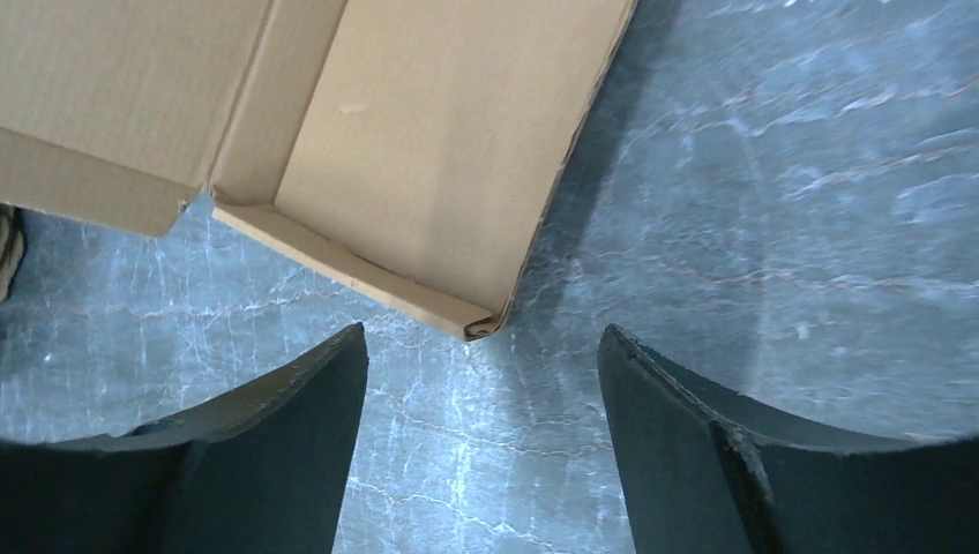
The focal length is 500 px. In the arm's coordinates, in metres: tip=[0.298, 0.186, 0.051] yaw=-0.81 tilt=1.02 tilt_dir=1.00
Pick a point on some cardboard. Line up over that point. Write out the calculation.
Cardboard: pixel (368, 120)
Where the gripper would land: (525, 332)
Gap right in the picture ~ -0.072 m
Gap up in the picture ~ 0.094 m
Picture right, in the arm's axes = (cos(yaw), sin(yaw)) = (cos(-0.81), sin(-0.81)) = (0.689, -0.724)
Picture up, in the arm's axes = (-sin(yaw), cos(yaw)) = (0.724, 0.689)
Move = gap right * picture right + gap up * picture up = -0.072 * (0.689, -0.724) + 0.094 * (0.724, 0.689) = (0.018, 0.117) m
New position = tip + move = (0.298, 0.186) + (0.018, 0.117) = (0.316, 0.303) m
Distance to move = sqrt(0.018**2 + 0.117**2) = 0.118 m
Lined up before the move (within 0.02 m)? 0.118 >= 0.02, so no
